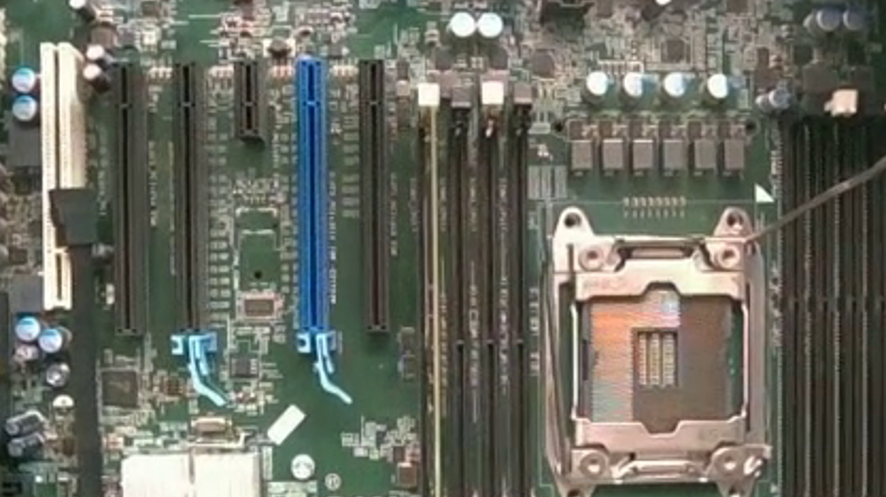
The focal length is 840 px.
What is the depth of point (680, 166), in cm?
28.0
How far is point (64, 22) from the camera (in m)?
0.280
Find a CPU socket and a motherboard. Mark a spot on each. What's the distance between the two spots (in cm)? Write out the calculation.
CPU socket: at (655, 345), depth ≈ 28.5 cm
Motherboard: at (455, 306), depth ≈ 28.3 cm
Offset in the image plane ≈ 6.9 cm
Depth offset = 28.5 − 28.3 = 0.2 cm
Total distance = √(offset in the image plane² + depth offset²) = √(6.9² + 0.2²) = 6.9 cm
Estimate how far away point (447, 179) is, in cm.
28.2
